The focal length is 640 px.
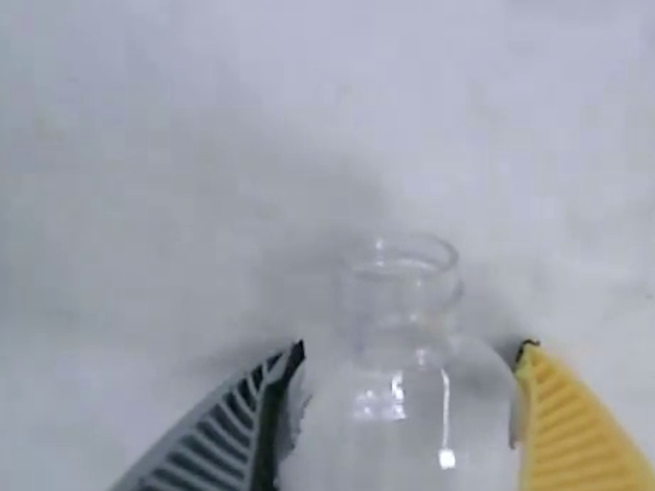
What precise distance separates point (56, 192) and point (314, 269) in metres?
0.05

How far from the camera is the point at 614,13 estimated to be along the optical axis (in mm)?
107

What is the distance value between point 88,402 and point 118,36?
7.7 cm

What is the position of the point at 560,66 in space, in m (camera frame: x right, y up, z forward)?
(0.041, 0.031, 0.111)

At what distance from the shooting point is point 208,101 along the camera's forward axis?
0.380 ft

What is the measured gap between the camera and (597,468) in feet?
0.36

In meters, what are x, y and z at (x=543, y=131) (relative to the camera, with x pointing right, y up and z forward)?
(0.039, 0.021, 0.115)

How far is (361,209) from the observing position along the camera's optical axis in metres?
0.12

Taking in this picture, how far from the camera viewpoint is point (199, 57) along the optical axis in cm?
11.3

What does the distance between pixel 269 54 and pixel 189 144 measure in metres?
0.02

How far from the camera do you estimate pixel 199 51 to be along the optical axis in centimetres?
11.3

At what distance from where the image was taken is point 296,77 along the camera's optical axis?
4.47 inches

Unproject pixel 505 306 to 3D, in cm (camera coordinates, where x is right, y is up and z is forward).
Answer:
(3.6, -1.3, 12.9)

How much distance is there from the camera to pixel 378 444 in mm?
130

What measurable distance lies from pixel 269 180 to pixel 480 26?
4.6 centimetres

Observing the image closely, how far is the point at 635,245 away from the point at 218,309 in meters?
0.08

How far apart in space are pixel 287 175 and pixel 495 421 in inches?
2.57

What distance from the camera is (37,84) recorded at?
0.12 m
